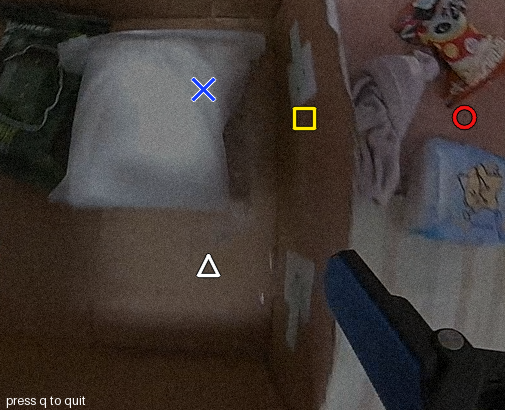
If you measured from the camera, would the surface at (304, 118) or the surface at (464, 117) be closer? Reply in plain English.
When the surface at (304, 118) and the surface at (464, 117) are compared by distance to the camera, the closer is the surface at (304, 118).
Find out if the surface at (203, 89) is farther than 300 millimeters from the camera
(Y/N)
N
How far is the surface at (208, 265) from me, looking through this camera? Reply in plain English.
Looking through the camera, the surface at (208, 265) is about 266 millimeters away.
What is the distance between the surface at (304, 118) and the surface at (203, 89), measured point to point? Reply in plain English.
From the surface at (304, 118) to the surface at (203, 89) it is 58 millimeters.
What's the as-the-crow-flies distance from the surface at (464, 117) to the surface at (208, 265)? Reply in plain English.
The distance separating the surface at (464, 117) and the surface at (208, 265) is roughly 240 millimeters.
